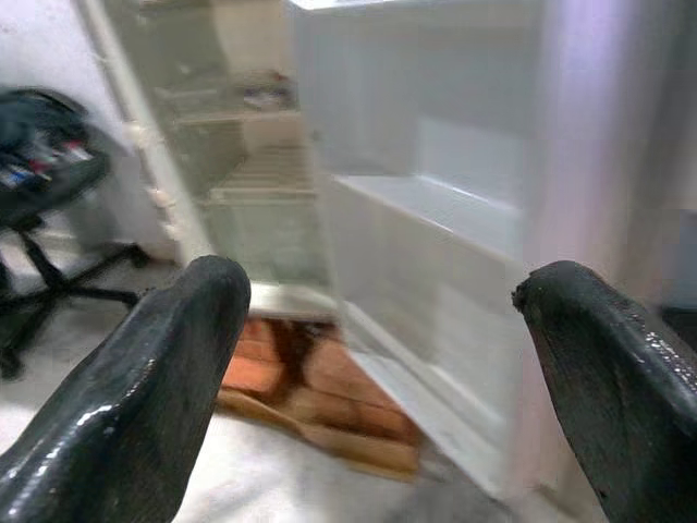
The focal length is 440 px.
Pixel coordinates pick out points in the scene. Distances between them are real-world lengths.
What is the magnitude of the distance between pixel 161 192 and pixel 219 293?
0.85 meters

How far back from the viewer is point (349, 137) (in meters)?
0.56

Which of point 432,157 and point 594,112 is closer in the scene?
point 594,112

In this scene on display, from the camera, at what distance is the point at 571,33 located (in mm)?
287

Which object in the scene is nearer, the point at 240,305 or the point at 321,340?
the point at 240,305

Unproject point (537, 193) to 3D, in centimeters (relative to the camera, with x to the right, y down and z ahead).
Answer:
(15.7, -5.2, 36.6)

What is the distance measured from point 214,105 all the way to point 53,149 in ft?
2.26

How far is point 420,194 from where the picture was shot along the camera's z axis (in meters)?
0.51

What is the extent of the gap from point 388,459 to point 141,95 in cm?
82.6

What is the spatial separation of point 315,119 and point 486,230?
0.26 meters

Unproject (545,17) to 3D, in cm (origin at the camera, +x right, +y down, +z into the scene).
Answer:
(13.1, -15.9, 29.3)

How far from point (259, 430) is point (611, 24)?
961mm

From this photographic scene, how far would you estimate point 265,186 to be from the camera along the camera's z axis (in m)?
0.92

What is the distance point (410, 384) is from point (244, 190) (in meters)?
0.52

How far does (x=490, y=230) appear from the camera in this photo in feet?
1.41

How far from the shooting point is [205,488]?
2.911ft

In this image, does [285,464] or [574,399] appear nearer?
[574,399]

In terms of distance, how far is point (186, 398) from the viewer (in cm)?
7.2

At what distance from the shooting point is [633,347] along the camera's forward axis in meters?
0.07

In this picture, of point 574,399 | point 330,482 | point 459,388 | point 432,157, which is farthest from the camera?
point 330,482

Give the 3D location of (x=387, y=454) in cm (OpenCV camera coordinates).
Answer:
(7.7, 39.7, 87.8)

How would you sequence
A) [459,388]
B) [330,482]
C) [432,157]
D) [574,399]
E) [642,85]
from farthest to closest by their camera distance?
[330,482] > [459,388] > [432,157] > [642,85] > [574,399]

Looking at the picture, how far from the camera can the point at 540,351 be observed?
9.6cm
